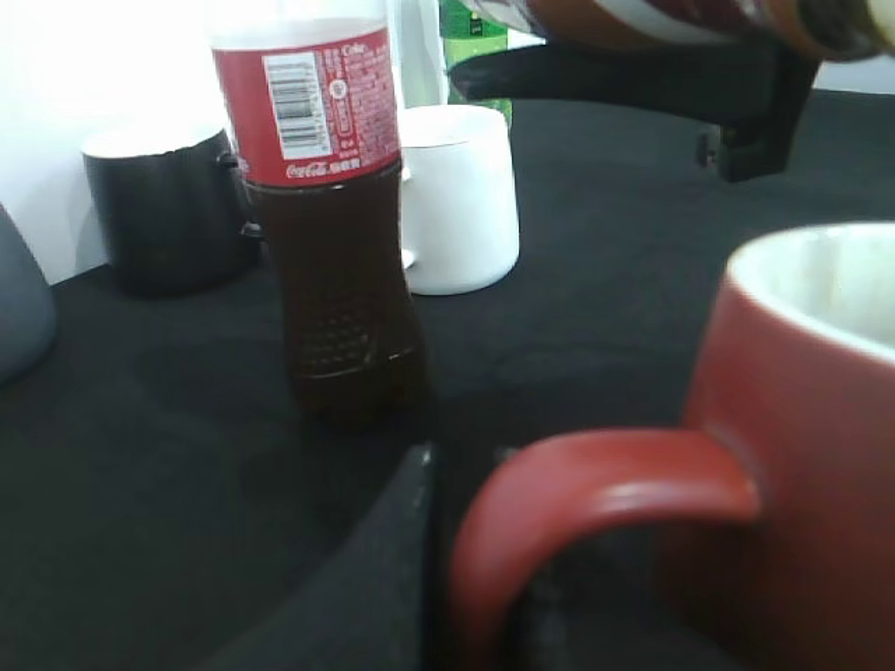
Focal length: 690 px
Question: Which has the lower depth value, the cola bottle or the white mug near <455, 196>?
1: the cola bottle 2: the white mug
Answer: 1

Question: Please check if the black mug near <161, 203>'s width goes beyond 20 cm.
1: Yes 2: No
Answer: 2

